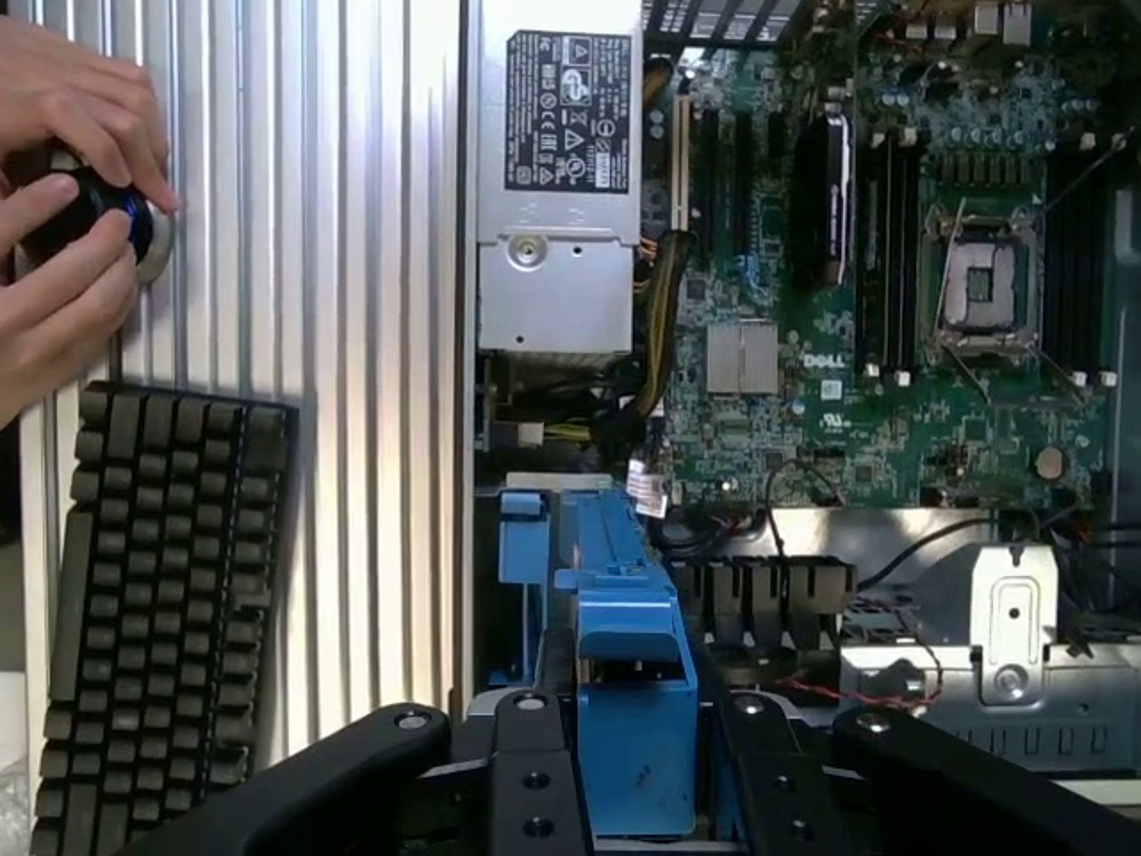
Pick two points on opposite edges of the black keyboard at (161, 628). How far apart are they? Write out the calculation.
Physical size: about 12.1 cm
Edge pixels: (57, 616), (264, 640)
Size in pixels = sqrt((264 - 57)^2 + (640 - 616)^2) = 208 px
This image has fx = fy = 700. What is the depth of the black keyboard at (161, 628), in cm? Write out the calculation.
Depth = focal length * physical size / size in pixels = 700 * 12.1 / 208 = 40.7 cm
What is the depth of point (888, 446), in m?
0.448
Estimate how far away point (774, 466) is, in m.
0.444
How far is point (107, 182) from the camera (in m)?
0.395
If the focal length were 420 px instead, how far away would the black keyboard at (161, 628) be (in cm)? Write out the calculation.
Depth = focal length * physical size / size in pixels = 420 * 12.1 / 208 = 24.4 cm
